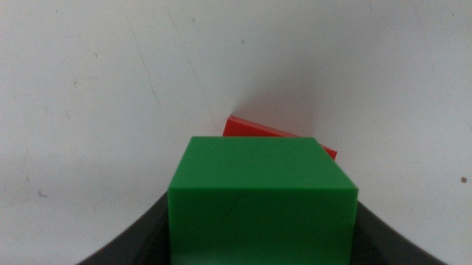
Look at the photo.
Up or down in my own frame, to aim at the small matte green cube?
a) down b) up
Answer: b
How far into the scene is the small matte green cube, counting from the camera?
a) 15.4 cm b) 26.0 cm c) 9.2 cm d) 5.4 cm
Answer: c
Give the horizontal offset in the image from the fingertips to the small matte green cube. In cm, please.
Answer: 0.2 cm to the right.
